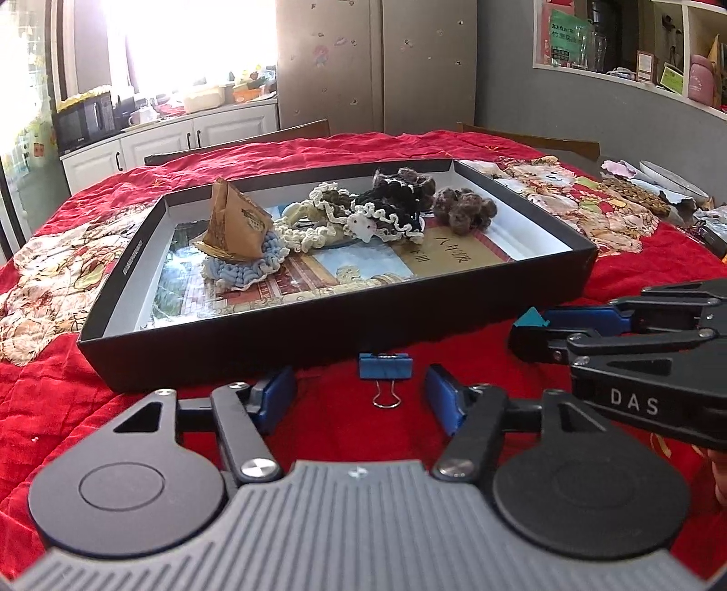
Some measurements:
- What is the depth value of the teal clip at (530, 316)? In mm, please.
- 178 mm
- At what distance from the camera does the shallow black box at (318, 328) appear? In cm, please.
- 15.8 cm
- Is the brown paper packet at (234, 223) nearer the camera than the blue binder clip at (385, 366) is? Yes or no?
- No
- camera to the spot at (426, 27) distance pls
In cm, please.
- 114.7 cm
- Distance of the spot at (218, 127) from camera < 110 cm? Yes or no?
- No
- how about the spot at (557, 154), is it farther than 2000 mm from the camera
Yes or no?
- No
